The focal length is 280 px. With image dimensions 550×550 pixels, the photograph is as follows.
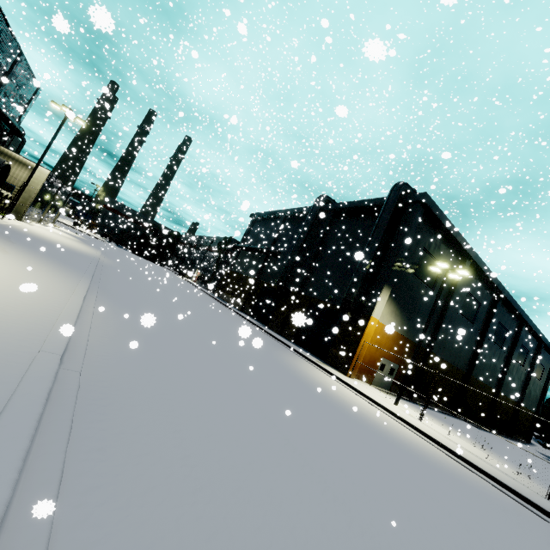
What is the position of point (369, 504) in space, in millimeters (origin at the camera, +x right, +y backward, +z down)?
(1805, -5273, 4408)

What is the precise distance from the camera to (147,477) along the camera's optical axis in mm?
3512

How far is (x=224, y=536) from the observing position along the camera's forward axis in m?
3.18

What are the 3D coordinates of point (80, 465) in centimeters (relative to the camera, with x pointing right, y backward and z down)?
(-229, -323, 223)

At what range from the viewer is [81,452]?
11.2 ft

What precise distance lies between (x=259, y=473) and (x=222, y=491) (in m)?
0.97

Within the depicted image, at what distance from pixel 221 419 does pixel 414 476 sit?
6.09m

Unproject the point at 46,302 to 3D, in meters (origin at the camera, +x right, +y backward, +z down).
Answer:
(-5.93, -7.15, 0.73)

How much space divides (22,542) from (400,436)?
12811 mm

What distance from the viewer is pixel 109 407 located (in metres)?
4.54

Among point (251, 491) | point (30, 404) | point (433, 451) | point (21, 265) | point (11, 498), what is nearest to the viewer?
point (11, 498)

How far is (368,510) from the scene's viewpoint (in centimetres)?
509

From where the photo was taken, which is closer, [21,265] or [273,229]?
[21,265]

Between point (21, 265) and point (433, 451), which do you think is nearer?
point (21, 265)

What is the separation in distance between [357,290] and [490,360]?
2632cm

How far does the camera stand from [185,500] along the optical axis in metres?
3.42

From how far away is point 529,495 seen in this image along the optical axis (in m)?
10.7

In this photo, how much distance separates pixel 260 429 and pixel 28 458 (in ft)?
14.3

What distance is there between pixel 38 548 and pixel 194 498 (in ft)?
5.62

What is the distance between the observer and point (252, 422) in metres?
6.46

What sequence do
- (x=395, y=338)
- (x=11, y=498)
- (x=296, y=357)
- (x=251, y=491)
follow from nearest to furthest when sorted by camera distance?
1. (x=11, y=498)
2. (x=251, y=491)
3. (x=296, y=357)
4. (x=395, y=338)

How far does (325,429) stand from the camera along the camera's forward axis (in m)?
8.27

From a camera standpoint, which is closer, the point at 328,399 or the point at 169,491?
the point at 169,491
